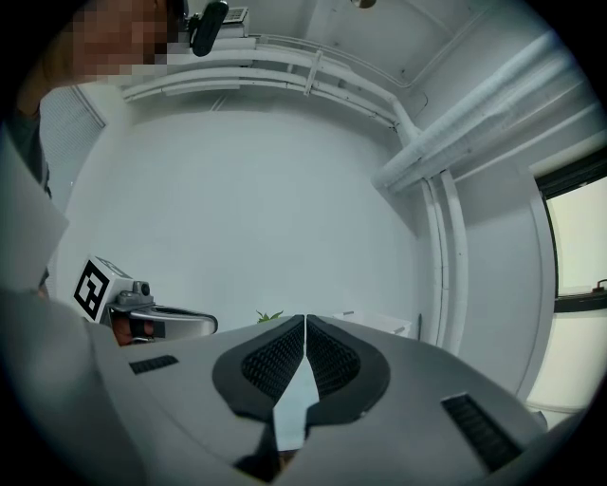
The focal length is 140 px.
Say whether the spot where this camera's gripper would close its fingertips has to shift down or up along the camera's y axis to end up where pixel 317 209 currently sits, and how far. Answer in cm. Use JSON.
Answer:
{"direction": "up", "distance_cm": 29.5}

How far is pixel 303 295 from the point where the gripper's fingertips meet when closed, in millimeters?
853

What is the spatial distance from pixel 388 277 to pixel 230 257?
1.208 metres

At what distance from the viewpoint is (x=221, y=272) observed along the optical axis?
81.0 cm

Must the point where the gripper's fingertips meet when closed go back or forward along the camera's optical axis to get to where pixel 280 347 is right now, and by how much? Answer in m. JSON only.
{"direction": "back", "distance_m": 0.037}

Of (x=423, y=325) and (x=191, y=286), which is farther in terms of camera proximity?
(x=423, y=325)

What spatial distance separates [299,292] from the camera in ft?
2.967

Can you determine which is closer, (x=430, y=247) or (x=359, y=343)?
(x=359, y=343)

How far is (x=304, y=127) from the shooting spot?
1.177 m

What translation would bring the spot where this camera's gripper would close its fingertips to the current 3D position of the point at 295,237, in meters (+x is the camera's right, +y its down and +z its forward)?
(-0.058, -0.083, 0.856)

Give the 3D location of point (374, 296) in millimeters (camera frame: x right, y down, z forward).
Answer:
(544, 429, 1031)

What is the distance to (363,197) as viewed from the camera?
3.853 feet

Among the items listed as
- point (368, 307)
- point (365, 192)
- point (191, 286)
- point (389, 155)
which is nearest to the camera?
point (191, 286)

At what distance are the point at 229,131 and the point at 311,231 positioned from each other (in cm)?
113.1

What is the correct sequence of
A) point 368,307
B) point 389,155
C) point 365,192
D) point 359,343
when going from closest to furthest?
point 359,343, point 368,307, point 365,192, point 389,155

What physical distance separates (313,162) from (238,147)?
62.9cm

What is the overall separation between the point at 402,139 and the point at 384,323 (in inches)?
64.51

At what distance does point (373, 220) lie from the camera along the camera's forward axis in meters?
1.154

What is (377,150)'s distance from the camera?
137.1cm

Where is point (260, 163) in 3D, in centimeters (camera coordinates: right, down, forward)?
(-34.2, -60.1, 99.7)

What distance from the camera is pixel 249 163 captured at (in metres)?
0.978

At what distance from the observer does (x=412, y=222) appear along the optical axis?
129.0cm

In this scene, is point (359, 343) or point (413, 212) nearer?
point (359, 343)

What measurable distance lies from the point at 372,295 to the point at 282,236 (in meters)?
0.819

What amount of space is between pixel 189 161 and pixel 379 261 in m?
1.734

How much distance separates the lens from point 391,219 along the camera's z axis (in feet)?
3.979

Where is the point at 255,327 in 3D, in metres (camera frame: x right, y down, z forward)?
(-0.031, 0.053, 0.079)
